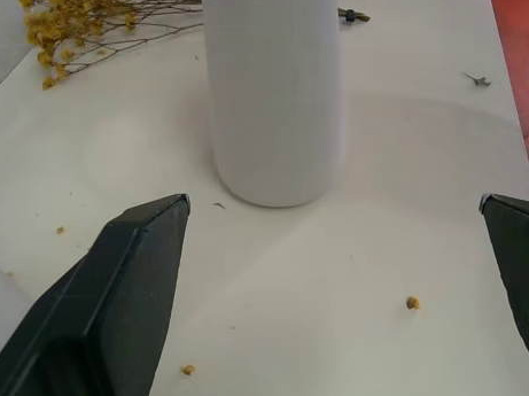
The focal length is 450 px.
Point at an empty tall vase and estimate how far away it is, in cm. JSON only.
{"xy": [270, 57], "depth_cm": 20.1}
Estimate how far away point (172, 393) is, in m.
0.210
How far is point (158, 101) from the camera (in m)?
0.339
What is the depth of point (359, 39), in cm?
37.7
